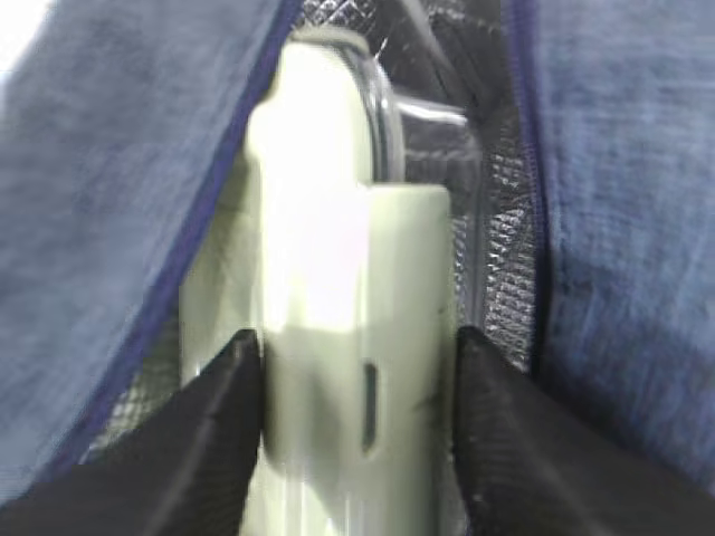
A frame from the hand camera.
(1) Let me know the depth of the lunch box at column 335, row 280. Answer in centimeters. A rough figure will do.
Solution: roughly 9 centimeters
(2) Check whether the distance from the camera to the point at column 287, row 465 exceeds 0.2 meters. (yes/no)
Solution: no
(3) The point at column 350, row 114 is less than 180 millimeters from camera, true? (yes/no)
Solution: yes
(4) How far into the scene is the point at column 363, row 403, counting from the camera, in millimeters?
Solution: roughly 92 millimeters
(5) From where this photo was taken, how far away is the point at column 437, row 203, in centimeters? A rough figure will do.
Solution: roughly 9 centimeters
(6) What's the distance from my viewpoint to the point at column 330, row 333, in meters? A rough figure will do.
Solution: roughly 0.09 meters
